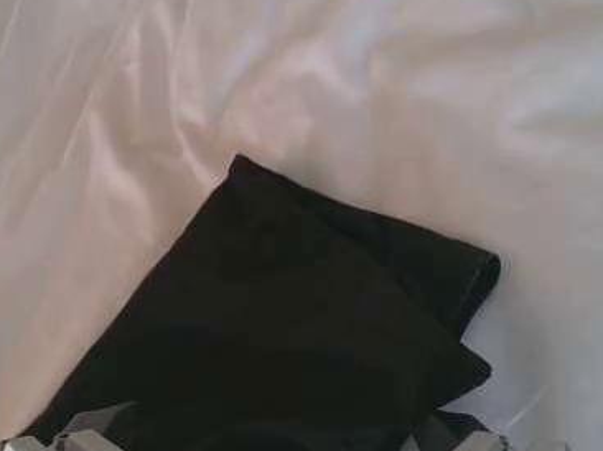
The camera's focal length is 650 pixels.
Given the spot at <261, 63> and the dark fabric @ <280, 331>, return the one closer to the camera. dark fabric @ <280, 331>
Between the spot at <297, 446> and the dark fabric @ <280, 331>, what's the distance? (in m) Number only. 0.051
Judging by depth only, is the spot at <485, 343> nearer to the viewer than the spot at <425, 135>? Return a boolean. True
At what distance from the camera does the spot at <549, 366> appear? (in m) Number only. 0.220
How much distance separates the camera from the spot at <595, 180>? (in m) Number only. 0.242
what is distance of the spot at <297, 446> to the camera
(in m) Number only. 0.238
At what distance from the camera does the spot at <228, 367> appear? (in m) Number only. 0.275
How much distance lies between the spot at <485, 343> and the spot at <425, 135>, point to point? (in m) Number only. 0.100
